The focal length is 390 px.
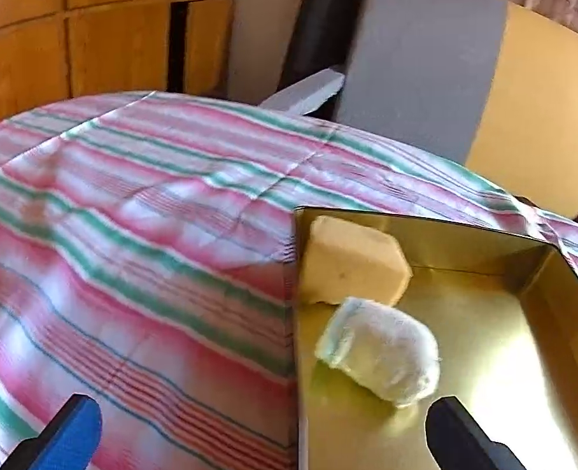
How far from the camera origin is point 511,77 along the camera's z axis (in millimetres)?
830

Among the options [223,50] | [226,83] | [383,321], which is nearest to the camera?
[383,321]

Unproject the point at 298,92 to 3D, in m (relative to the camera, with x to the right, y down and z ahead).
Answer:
(0.024, -0.306, 0.798)

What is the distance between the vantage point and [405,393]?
0.693ft

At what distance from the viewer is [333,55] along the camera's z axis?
41.42 inches

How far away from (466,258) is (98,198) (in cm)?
36.9

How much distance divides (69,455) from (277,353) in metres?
0.187

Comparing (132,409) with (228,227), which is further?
(228,227)

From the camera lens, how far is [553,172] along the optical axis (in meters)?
0.860

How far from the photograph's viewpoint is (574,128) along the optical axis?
2.622 ft

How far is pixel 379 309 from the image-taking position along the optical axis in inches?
9.52

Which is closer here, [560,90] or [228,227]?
[228,227]

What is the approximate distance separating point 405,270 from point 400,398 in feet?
0.333

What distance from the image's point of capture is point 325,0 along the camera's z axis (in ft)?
3.239

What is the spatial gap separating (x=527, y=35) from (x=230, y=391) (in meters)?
1.072

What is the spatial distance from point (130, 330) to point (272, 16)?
1306 mm

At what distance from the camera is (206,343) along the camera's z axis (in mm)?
252

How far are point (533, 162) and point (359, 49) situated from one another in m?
0.545

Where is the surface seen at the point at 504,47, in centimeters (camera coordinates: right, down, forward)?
(55.6, -49.8, 81.6)

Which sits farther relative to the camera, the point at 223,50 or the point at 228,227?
the point at 223,50

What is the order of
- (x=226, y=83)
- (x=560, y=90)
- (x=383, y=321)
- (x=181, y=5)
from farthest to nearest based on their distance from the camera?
(x=226, y=83) → (x=181, y=5) → (x=560, y=90) → (x=383, y=321)

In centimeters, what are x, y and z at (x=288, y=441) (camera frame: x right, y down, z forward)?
(0.1, 11.8, 20.4)

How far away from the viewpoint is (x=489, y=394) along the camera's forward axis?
0.244 metres
